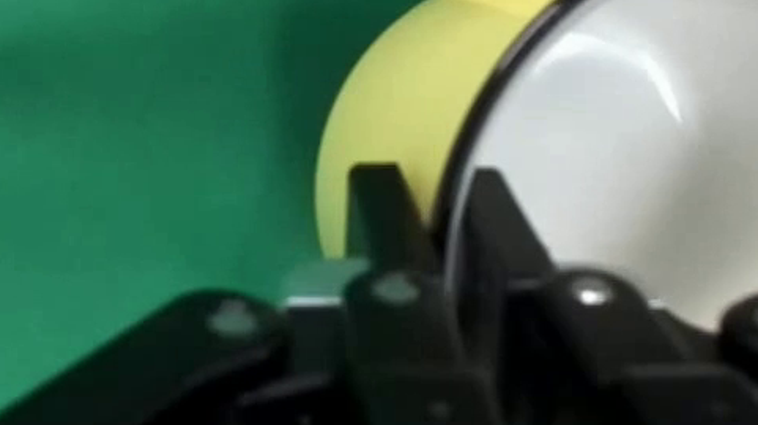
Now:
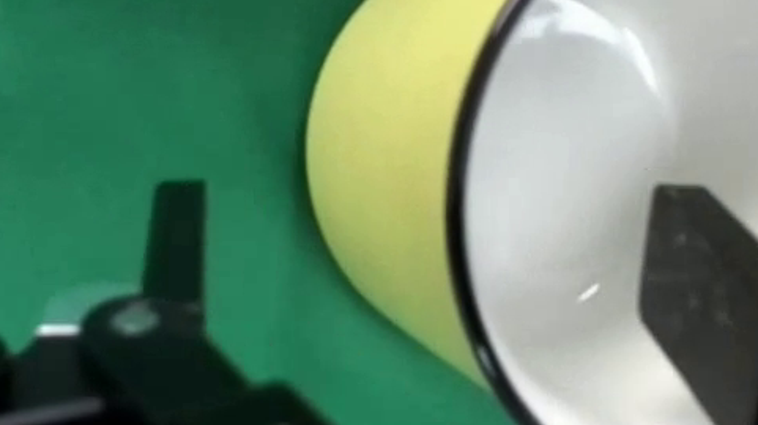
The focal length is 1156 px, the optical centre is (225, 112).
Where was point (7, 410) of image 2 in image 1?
on the gripper
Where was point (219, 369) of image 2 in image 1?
on the gripper
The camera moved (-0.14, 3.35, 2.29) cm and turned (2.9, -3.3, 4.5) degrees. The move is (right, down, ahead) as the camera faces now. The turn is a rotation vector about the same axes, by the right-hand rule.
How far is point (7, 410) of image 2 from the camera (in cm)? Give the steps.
In image 1: it moves with the camera, so can't triangulate
Estimated depth ≈ 11.3 cm
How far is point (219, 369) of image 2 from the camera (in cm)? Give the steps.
In image 1: it moves with the camera, so can't triangulate
Estimated depth ≈ 11.2 cm
